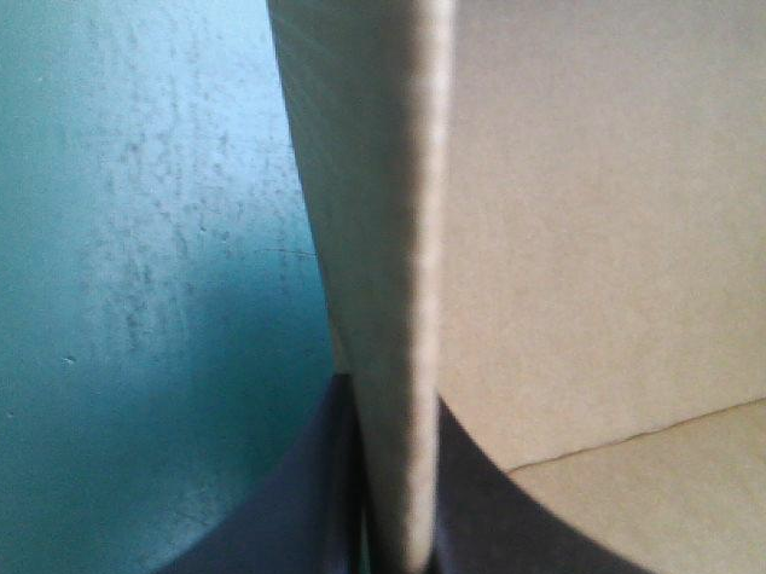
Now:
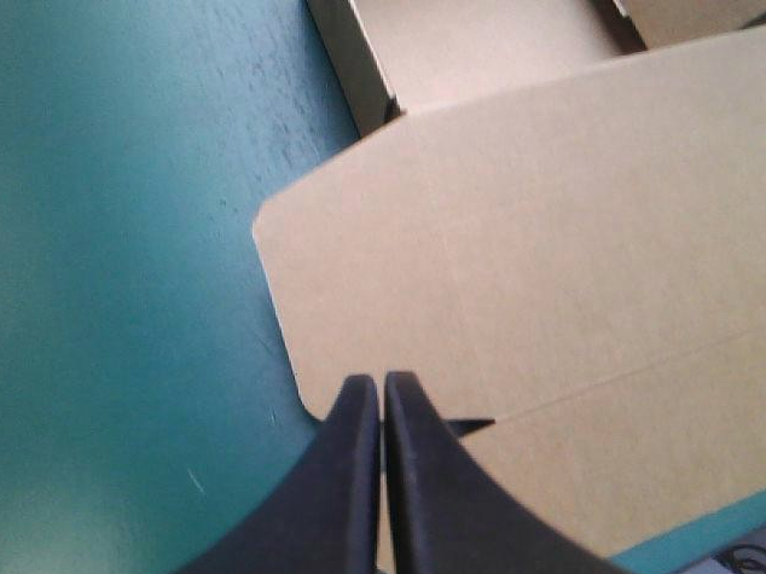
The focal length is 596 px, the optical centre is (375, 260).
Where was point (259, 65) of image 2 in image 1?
[137, 159]
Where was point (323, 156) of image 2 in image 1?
[195, 344]
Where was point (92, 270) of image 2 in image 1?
out of view
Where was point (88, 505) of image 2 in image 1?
out of view
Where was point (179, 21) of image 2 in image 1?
[22, 38]
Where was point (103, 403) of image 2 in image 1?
out of view
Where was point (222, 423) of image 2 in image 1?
out of view
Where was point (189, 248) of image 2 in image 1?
out of view
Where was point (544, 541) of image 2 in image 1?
on the gripper
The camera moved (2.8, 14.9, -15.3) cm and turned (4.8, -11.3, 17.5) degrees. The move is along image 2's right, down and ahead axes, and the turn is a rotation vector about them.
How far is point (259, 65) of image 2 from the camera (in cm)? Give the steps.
Match in image 1: (137, 159)
Lens distortion: small
Corrected for the turn = (137, 159) rotated by (-4.8, 11.3, -17.5) degrees = (254, 267)
Shift in y = 267 - 65 = 202 px
Pixels from centre = 267 - 260 = 7 px
Depth = (focal length * move down - pixels from centre * move ahead) / shift = (596 * 14.9 - 7 * (-15.3)) / 202 = (8880.4 - (-107.1)) / 202 = 8987.5 / 202 = 44.5 cm
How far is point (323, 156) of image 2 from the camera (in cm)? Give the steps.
Match in image 1: (195, 344)
Lens distortion: small
Corrected for the turn = (195, 344) rotated by (-4.8, 11.3, -17.5) degrees = (354, 423)
Shift in y = 423 - 156 = 267 px
Pixels from centre = 423 - 260 = 163 px
Depth = (focal length * move down - pixels from centre * move ahead) / shift = (596 * 14.9 - 163 * (-15.3)) / 267 = (8880.4 - (-2493.9)) / 267 = 11374.3 / 267 = 42.6 cm
